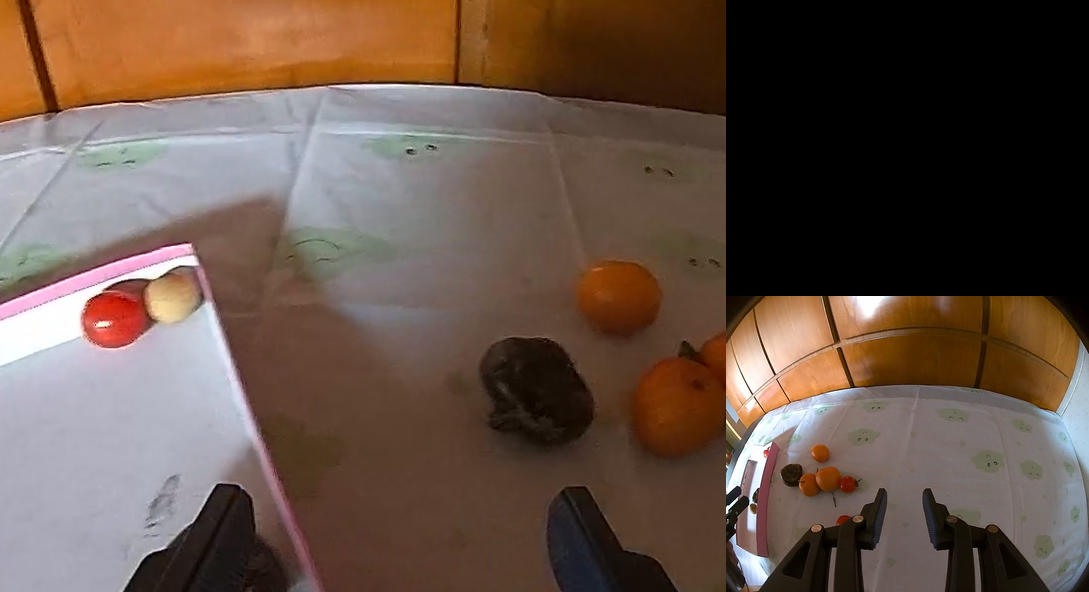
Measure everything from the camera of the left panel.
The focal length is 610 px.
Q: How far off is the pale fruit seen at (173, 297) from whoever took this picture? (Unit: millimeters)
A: 260 mm
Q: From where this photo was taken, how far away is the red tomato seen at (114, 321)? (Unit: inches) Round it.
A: 10 in
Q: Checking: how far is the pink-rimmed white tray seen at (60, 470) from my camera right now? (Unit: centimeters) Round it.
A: 21 cm
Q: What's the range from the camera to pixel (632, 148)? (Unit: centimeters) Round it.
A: 39 cm
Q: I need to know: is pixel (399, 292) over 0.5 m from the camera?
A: No
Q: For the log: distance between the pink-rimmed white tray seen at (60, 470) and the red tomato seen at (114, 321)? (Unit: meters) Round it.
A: 0.07 m
